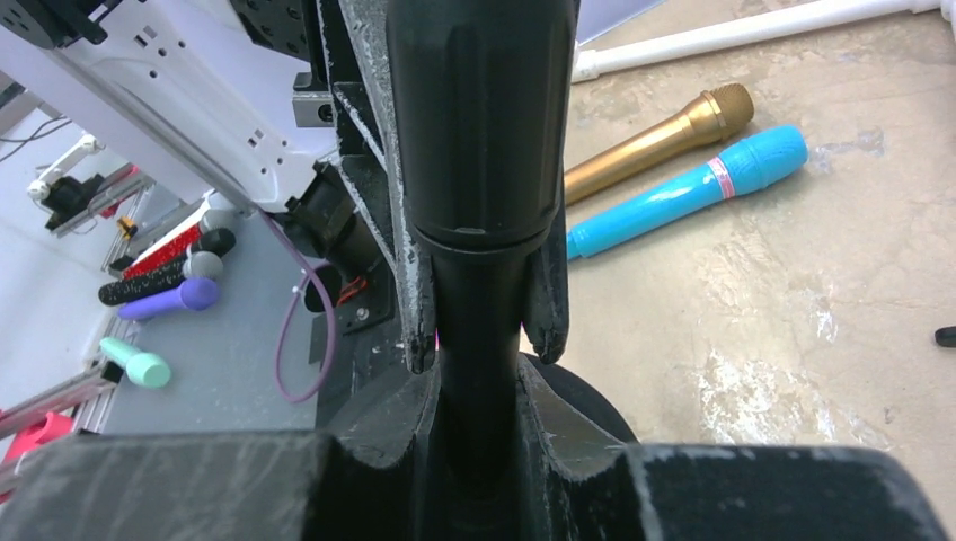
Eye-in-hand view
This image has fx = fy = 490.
<question>A card covers exactly one half of the image, right or left. Which half must it be if the gold microphone seen at (715, 115) is hidden?</question>
<answer>right</answer>
<question>As the wrist camera sees it, which direction, left or right, takes the gripper away from contact with the blue microphone seen at (764, 157)?</question>
<answer>left</answer>
<question>From the camera's view, if a tape measure were pulled out from the gold microphone seen at (715, 115) to reach the gripper, which way would it extend, right or left?</question>
<answer>left</answer>
